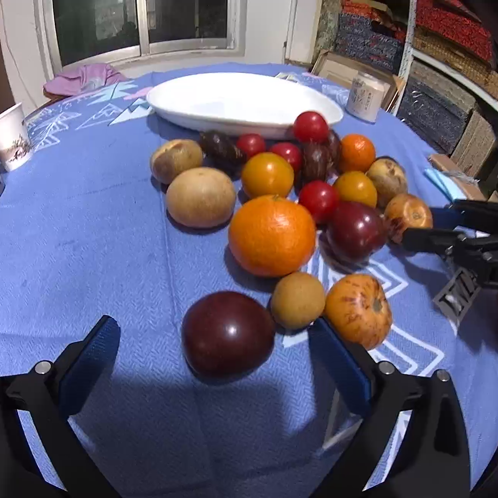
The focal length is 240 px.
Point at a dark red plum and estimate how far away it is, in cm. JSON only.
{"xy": [227, 333], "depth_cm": 8.3}
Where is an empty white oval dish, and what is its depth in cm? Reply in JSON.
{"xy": [240, 102], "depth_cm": 29.7}
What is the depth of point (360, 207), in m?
0.123
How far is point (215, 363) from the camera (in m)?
0.082
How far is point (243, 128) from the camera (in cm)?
19.0
